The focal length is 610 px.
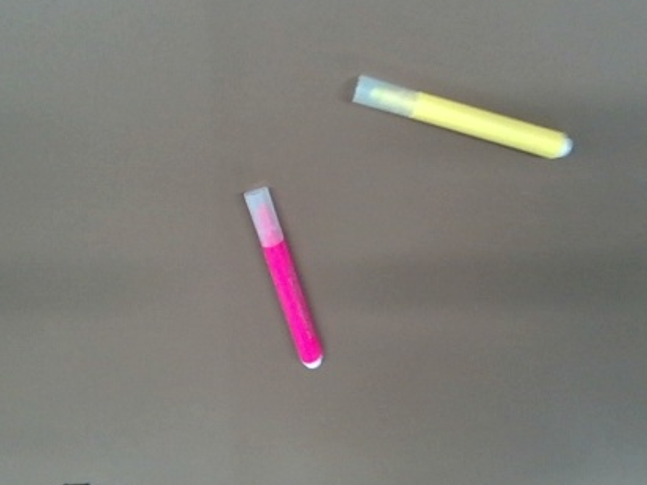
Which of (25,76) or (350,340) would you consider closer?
(25,76)

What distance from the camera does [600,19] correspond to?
346mm

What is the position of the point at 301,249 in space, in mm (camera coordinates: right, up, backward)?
(-14, -5, -398)

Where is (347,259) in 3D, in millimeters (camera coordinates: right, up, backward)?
(15, -11, -401)

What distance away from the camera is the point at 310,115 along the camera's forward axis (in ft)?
1.20

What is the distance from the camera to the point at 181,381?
0.44 m

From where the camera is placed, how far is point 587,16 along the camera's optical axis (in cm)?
34.5

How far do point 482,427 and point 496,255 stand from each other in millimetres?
144

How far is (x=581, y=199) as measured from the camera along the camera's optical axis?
0.39 meters

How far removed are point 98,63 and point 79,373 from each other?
0.22m

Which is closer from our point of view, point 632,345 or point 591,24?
point 591,24

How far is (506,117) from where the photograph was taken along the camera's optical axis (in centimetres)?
36.2

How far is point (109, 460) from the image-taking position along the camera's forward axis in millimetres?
467

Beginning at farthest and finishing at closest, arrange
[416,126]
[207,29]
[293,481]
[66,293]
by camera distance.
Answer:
[293,481], [66,293], [416,126], [207,29]

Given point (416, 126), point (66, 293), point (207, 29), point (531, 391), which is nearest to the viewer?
point (207, 29)

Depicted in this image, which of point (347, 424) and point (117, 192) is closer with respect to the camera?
point (117, 192)

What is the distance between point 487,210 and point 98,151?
244 millimetres

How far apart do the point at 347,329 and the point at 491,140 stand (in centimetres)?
15.7

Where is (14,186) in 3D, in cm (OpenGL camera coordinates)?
(-19.3, 3.5, -37.9)

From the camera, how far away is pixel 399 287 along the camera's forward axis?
410 millimetres

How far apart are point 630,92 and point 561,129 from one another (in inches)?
1.70

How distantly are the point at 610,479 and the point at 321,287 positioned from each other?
0.29 metres

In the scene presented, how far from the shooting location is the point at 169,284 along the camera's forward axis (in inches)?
16.03
